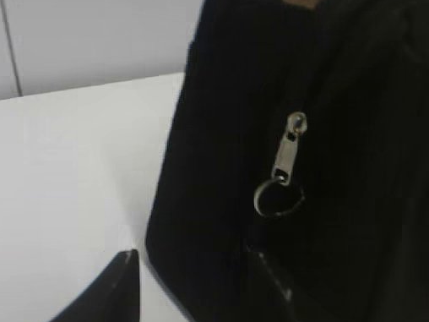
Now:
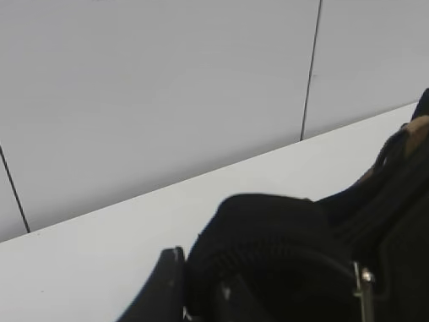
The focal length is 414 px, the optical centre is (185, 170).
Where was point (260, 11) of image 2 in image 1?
out of view
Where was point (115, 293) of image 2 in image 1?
[103, 149]
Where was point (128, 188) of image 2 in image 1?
[125, 69]
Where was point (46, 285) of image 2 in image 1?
[33, 136]
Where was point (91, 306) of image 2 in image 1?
[78, 156]
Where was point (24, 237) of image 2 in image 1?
[13, 97]
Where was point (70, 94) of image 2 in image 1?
out of view
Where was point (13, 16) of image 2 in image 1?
out of view
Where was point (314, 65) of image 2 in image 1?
out of view
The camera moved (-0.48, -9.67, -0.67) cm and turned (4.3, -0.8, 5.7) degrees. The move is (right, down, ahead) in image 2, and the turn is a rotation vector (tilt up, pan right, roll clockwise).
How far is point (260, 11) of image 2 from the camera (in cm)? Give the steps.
Match in image 1: out of view, so can't triangulate
Estimated depth ≈ 46.0 cm
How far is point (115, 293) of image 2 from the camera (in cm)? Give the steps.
Match in image 1: (103, 149)
Lens distortion: small
Without the rotation = (103, 149) rotated by (-4.3, 0.8, -5.7) degrees = (109, 188)
Shift in y = 188 − 293 = -105 px
Pixels from centre = 188 − 170 = 18 px
Depth = (focal length × move down − pixels from centre × move ahead) ÷ shift = (414 × (-9.67) − 18 × (-0.67)) ÷ (-105) = (-4003.38 − (-12.06)) ÷ (-105) = -3991.32 ÷ (-105) = 38.0 cm
